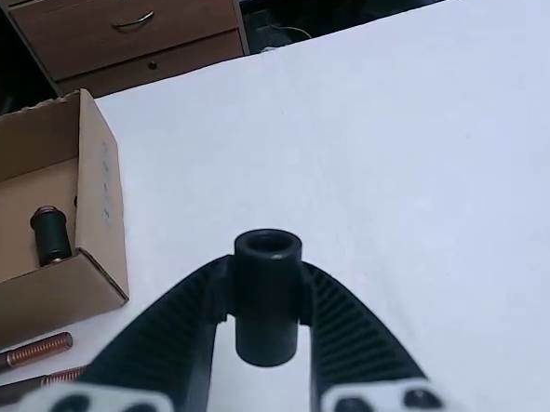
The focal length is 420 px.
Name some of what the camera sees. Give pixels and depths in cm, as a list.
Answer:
- black sleeve (268, 296): 12.2 cm

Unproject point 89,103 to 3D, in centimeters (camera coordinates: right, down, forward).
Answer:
(-11.9, -6.6, 27.1)

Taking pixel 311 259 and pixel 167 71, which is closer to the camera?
pixel 311 259

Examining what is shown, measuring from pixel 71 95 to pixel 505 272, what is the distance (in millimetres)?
276

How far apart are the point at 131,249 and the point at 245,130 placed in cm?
11.3

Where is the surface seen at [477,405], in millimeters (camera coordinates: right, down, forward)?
(81, 79, 169)

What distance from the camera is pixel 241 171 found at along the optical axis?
0.273 metres

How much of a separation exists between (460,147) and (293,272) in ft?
0.577

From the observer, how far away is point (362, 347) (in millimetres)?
94

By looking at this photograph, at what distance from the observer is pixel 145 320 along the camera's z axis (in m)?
0.100

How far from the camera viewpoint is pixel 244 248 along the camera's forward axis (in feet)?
0.402

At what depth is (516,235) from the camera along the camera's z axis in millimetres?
211

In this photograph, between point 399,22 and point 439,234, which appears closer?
point 439,234

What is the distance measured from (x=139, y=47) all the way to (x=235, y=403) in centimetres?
85.0

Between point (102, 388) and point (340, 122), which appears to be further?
point (340, 122)

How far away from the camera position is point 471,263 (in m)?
0.206

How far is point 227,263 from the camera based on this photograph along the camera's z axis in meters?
0.129

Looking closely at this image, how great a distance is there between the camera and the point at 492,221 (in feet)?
0.715
